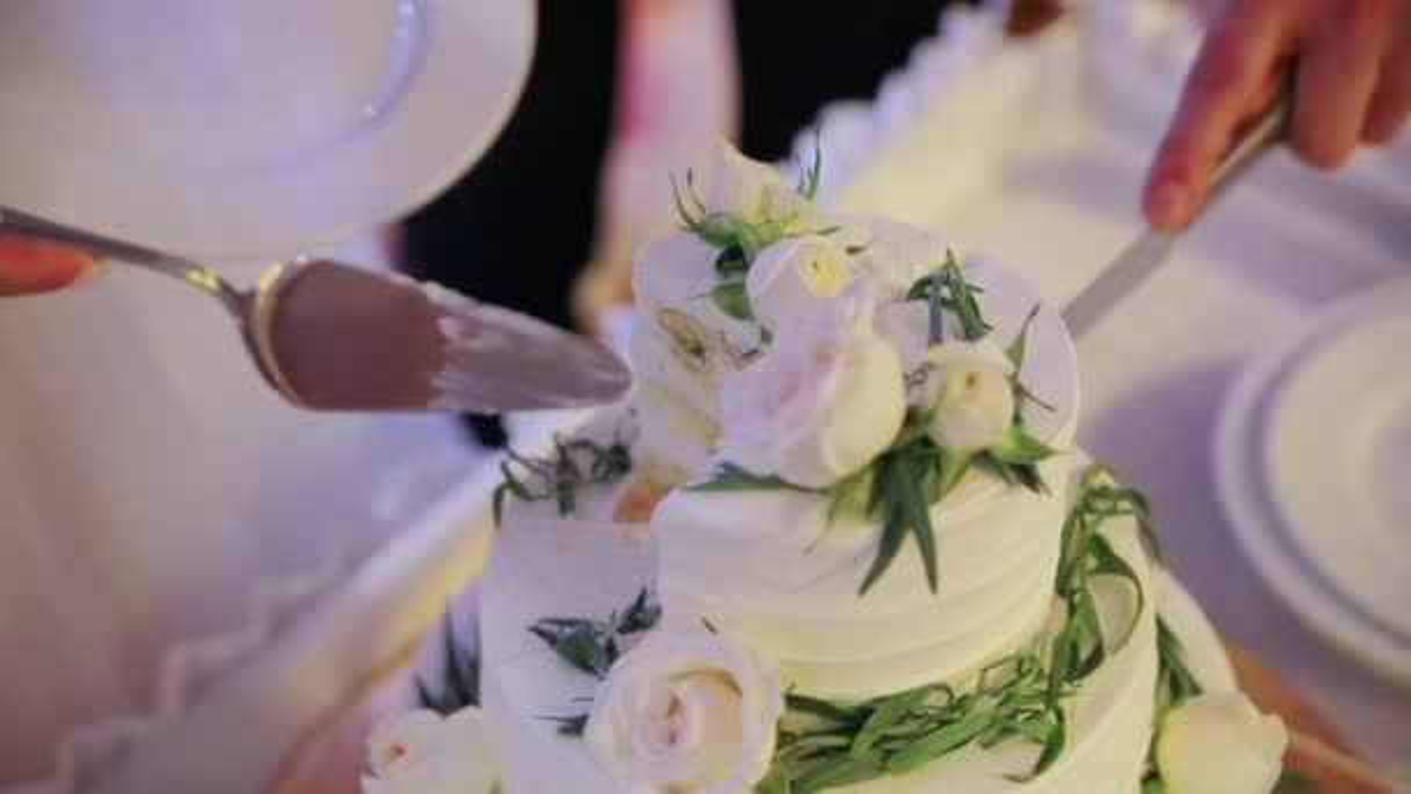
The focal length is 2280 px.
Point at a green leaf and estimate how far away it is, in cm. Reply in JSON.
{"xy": [917, 516], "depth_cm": 66.6}
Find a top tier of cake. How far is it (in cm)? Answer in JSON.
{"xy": [845, 423], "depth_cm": 64.5}
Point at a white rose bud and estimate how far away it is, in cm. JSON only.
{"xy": [815, 398], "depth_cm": 64.2}
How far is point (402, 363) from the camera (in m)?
0.909
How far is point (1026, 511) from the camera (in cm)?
69.4
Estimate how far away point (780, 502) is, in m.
0.677
